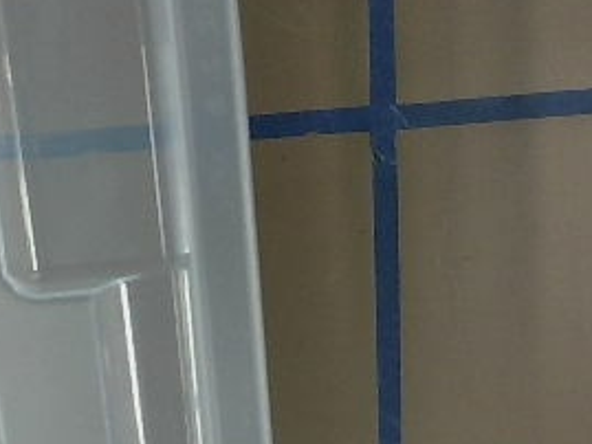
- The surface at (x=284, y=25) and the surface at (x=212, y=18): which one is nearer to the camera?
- the surface at (x=212, y=18)
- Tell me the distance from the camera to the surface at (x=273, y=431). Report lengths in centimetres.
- ~43.4 centimeters
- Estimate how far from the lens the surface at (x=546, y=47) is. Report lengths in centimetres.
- ~41.3 centimeters
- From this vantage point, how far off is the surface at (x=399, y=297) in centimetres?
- ~42.8 centimeters
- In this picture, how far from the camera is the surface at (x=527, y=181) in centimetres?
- ~42.5 centimeters
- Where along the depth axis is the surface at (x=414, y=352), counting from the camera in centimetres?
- ~43.5 centimeters
